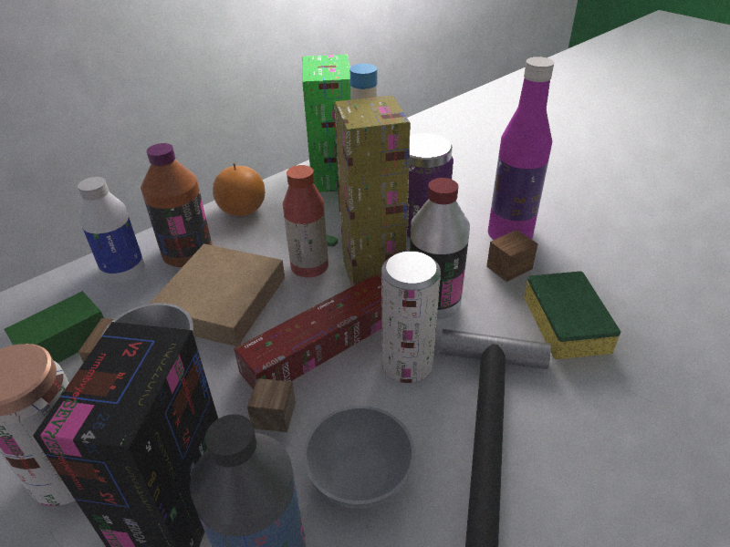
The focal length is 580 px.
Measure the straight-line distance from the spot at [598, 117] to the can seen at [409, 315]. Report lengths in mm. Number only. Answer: 727
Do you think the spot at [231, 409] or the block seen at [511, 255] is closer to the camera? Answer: spot at [231, 409]
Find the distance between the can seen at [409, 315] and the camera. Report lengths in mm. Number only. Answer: 522
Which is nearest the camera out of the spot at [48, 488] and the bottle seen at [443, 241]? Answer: spot at [48, 488]
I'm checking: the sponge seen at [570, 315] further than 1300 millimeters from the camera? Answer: No.
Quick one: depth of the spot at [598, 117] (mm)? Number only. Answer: 1050
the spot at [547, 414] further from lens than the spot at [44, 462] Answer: Yes.
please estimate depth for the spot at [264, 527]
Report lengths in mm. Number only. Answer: 378
